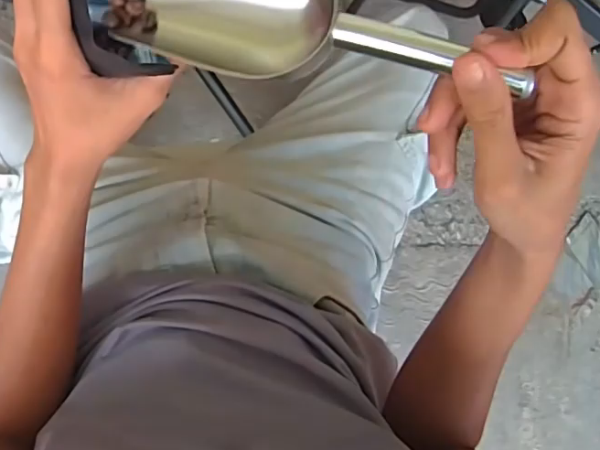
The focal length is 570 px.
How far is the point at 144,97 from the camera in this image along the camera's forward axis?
0.297 meters

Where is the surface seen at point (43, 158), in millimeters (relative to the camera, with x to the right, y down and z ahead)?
(-148, -38, 302)

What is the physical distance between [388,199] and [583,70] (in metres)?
0.376

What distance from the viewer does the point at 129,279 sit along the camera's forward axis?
407mm

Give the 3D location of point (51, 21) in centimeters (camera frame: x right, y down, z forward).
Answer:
(-11.9, -10.1, 24.3)

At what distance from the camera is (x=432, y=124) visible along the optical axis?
9.05 inches

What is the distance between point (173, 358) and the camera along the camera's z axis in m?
0.355

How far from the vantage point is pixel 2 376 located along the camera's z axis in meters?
0.329

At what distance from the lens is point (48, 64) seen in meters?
0.257

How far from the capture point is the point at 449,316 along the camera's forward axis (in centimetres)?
33.8

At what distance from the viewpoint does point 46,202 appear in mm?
309

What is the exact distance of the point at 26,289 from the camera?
1.058 feet

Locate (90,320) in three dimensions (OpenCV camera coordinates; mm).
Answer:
(-151, 73, 393)
